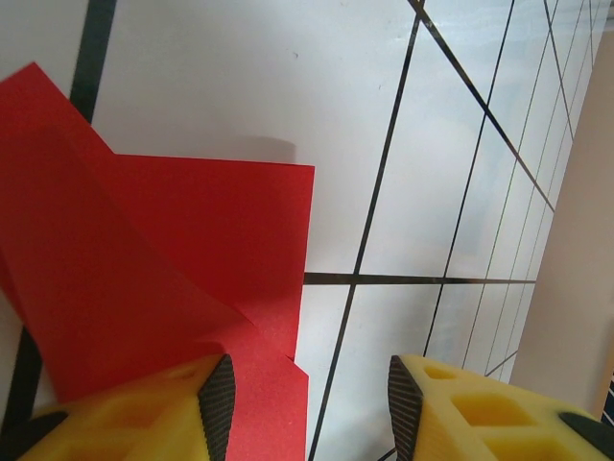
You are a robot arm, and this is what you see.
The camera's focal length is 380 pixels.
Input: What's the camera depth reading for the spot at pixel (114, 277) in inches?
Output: 2.8 in.
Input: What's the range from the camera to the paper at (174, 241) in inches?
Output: 3.1 in.
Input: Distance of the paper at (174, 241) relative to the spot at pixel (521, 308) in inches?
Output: 19.8 in.
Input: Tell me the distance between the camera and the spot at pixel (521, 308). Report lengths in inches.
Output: 18.6 in.
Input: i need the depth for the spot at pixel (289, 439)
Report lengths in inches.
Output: 4.8 in.
